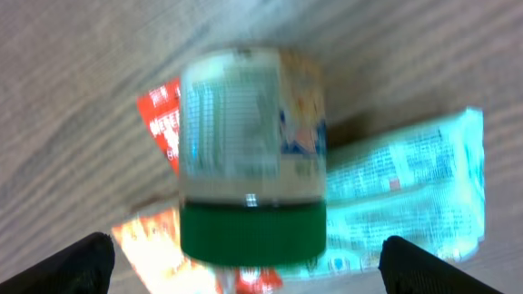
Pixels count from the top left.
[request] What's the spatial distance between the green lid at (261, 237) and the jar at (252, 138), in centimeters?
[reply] Around 3.6cm.
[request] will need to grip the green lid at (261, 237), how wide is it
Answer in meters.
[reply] Approximately 0.021m.
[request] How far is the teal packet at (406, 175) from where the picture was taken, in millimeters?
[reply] 154mm.
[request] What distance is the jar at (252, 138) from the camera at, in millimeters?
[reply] Around 108mm.
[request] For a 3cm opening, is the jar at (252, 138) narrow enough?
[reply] no
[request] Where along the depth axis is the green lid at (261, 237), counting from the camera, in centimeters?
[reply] I'd estimate 10.8cm.
